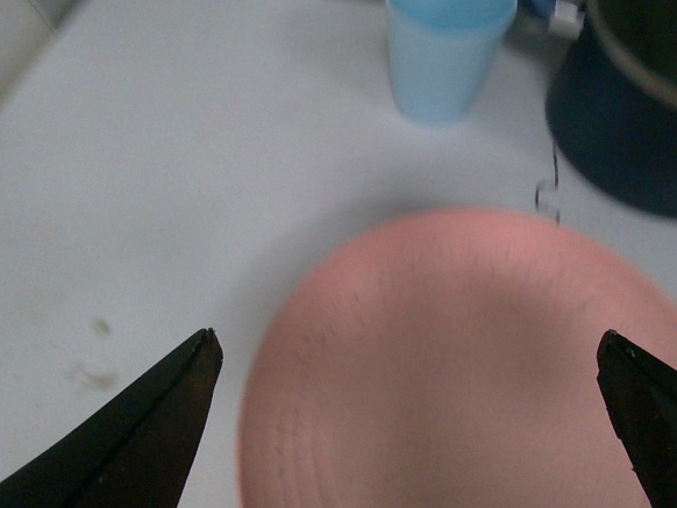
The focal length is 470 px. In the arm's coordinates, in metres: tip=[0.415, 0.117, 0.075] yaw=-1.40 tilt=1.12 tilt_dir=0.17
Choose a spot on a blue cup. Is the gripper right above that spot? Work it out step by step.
Blue cup: at (451, 2)
Spot straight below the gripper: (371, 449)
Error right in the picture ~ 0.052 m
Error up in the picture ~ 0.252 m
Picture right, in the arm's axes = (cos(yaw), sin(yaw)) = (cos(-1.40), sin(-1.40)) = (0.170, -0.985)
Picture up, in the arm's axes = (-sin(yaw), cos(yaw)) = (0.985, 0.170)
Move = error right * picture right + error up * picture up = 0.052 * (0.170, -0.985) + 0.252 * (0.985, 0.170) = (0.257, -0.008) m
Target = tip + move = (0.415, 0.117) + (0.257, -0.008) = (0.672, 0.109) m
Length of the move = sqrt(0.257**2 + (-0.008)**2) = 0.257 m
Lined up (within 0.02 m)? 0.257 >= 0.02, so no
